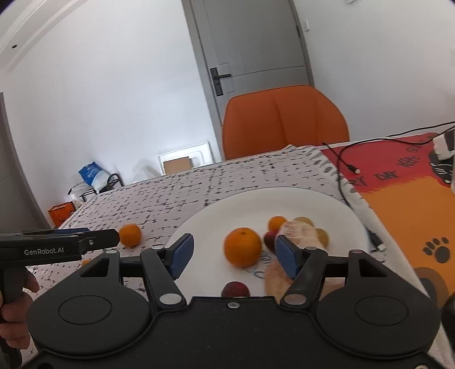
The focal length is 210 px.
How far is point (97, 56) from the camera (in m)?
1.33
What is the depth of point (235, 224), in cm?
26.4
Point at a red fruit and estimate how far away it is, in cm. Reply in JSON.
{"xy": [269, 237], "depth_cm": 21.3}
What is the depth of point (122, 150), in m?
1.74
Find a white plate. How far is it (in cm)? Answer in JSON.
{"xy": [207, 273], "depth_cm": 20.9}
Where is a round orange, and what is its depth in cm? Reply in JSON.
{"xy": [275, 222], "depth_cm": 23.2}
